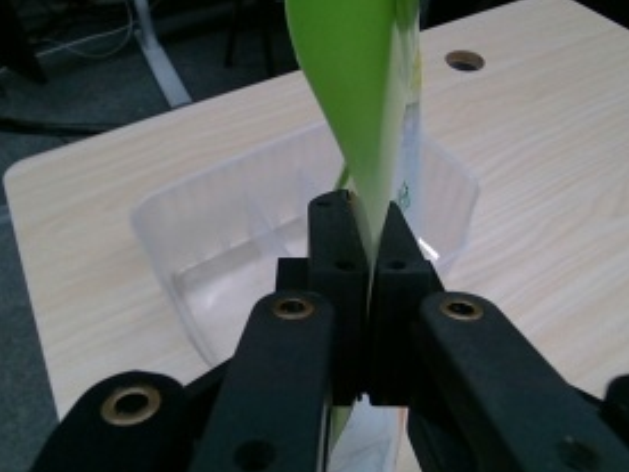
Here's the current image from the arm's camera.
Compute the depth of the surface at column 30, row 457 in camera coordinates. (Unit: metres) ~0.929 metres.
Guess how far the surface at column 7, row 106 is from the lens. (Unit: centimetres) ~156.3 centimetres.
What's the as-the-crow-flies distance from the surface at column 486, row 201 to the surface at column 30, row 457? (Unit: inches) ~37.3 inches.
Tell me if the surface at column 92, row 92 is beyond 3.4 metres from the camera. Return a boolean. False
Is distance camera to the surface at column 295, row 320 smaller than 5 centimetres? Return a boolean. False
